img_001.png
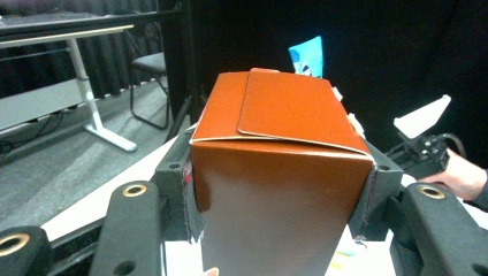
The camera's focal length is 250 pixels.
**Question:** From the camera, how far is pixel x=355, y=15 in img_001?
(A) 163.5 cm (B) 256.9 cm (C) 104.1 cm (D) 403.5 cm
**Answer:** C

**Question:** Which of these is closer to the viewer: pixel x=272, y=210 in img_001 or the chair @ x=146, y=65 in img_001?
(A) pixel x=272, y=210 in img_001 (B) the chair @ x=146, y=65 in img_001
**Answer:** A

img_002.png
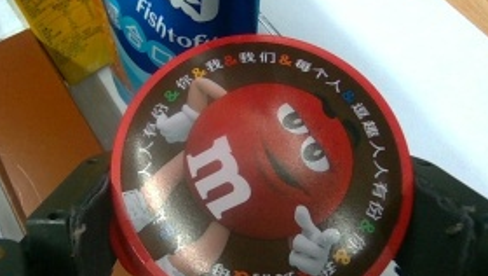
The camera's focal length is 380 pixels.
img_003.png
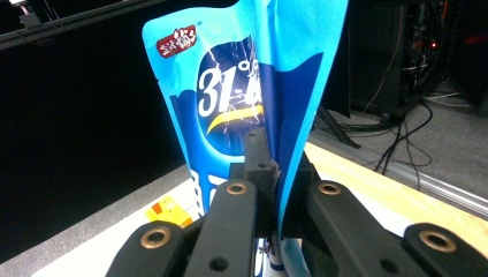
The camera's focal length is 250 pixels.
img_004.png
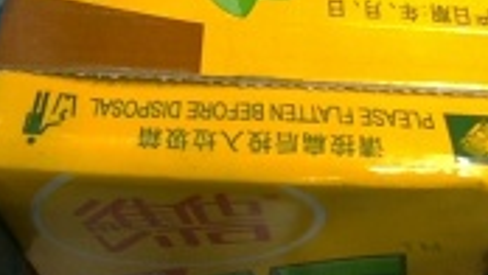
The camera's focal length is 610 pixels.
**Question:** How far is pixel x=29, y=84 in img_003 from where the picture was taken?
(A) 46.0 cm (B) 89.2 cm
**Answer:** B

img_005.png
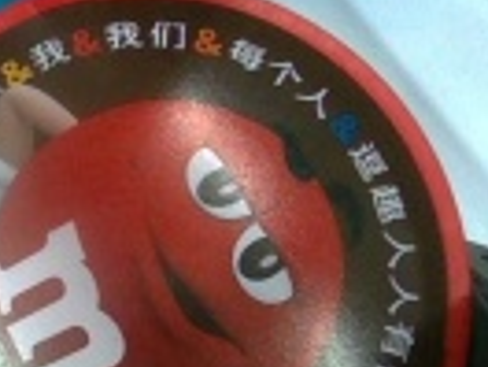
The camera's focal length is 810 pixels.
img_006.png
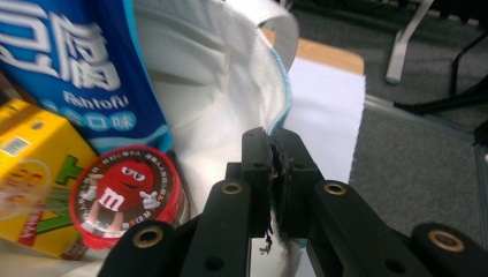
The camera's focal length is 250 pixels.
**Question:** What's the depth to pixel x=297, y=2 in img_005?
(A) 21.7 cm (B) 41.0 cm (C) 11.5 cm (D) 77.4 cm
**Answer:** A

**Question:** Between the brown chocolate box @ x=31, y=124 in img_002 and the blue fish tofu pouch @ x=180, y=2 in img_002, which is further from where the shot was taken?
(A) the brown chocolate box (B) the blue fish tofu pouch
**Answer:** A

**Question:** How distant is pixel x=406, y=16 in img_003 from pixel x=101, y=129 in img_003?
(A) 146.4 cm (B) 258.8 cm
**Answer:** A

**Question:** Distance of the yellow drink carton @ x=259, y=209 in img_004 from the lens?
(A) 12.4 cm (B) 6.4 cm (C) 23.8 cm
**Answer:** B

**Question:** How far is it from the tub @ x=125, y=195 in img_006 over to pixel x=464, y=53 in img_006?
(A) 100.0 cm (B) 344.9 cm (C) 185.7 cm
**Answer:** C

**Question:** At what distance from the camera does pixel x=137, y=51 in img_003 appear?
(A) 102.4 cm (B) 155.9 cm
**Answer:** A

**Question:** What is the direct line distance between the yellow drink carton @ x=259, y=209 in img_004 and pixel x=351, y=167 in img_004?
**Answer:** 1.1 cm

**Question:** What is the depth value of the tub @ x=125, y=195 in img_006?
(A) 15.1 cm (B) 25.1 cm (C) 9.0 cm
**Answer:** A

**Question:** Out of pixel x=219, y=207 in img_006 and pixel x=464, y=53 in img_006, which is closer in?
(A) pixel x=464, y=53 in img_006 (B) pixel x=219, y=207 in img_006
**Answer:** B

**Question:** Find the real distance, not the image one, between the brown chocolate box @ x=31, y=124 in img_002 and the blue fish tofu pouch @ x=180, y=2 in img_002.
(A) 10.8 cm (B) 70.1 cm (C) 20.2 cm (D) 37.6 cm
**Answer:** A

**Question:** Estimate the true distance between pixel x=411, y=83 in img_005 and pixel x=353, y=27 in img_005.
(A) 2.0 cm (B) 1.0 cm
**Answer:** A

